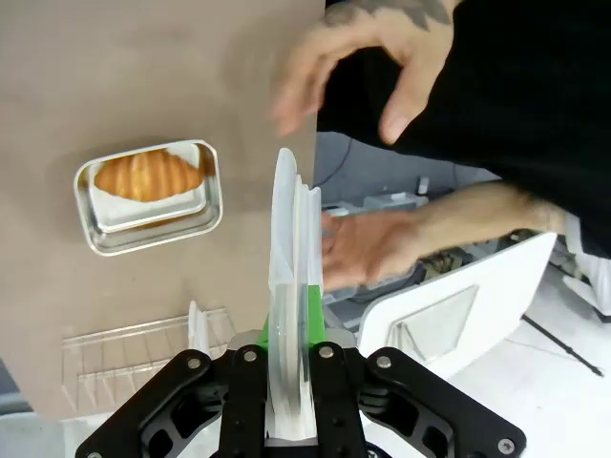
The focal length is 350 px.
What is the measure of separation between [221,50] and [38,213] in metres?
0.34

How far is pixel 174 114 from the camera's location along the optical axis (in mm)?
420

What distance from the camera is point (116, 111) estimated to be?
0.38m

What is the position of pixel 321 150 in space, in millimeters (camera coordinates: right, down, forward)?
(54, -399, 1593)

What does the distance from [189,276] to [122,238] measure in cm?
12.4

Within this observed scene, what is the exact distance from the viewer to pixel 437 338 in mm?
1082

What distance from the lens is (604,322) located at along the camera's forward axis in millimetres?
2070

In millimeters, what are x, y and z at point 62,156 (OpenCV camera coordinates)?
(-326, -104, 369)

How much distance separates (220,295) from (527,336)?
7.841 feet

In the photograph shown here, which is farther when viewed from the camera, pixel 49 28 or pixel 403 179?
pixel 403 179

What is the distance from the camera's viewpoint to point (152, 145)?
42.3 cm

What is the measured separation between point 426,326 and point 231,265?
0.71m

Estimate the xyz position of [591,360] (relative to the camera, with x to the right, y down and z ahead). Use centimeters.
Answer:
(204.1, 90.4, 179.7)

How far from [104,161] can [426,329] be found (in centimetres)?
97.4

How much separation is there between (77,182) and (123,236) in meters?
0.11

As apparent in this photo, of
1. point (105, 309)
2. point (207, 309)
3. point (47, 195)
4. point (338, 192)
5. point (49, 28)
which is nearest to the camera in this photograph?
point (49, 28)

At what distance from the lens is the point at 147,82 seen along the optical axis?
38.8cm

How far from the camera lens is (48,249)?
39.8 centimetres

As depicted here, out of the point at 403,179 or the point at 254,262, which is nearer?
the point at 254,262

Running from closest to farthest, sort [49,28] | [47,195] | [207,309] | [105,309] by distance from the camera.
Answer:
1. [49,28]
2. [47,195]
3. [105,309]
4. [207,309]

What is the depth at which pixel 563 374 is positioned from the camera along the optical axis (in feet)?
5.70

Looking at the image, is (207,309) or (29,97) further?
(207,309)

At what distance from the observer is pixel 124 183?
392 mm
